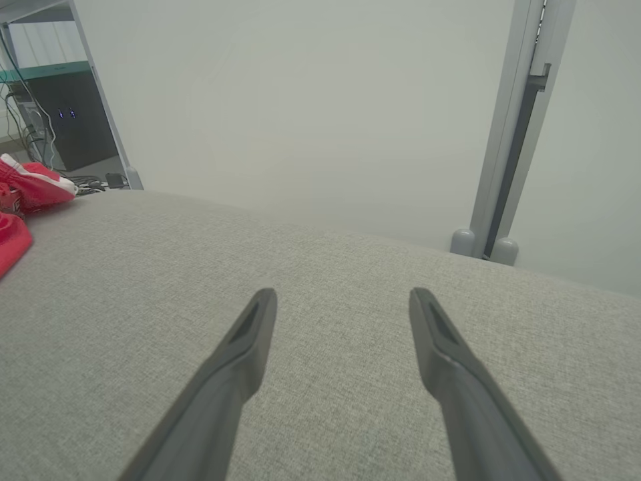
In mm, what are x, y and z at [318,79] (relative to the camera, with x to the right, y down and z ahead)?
(-3, -288, 615)

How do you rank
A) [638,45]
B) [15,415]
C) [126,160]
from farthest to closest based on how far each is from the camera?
[126,160] → [638,45] → [15,415]

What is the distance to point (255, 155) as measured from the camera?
772 mm

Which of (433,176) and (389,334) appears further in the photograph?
(433,176)

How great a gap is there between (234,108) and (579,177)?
0.656m

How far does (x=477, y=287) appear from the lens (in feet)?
0.815

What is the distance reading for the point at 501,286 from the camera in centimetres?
24.9

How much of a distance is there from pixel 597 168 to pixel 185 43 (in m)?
0.795

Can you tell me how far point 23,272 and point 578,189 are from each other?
2.228 feet

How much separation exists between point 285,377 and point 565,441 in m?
0.137

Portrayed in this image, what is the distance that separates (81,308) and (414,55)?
1.764ft

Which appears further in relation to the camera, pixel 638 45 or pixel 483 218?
pixel 483 218

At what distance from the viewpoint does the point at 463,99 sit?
0.509 meters

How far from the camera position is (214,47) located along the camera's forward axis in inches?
27.52

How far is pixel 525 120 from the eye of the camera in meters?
0.484

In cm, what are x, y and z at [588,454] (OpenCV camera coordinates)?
(11.8, 9.4, 12.8)

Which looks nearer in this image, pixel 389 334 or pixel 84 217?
pixel 389 334

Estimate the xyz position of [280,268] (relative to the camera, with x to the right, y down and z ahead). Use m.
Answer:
(-0.034, 0.024, 0.278)

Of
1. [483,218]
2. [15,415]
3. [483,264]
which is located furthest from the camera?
[483,218]

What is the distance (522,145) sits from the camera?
497mm

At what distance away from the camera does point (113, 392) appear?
0.173 metres

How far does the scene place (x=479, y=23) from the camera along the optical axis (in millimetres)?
458

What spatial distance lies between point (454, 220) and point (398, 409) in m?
0.505
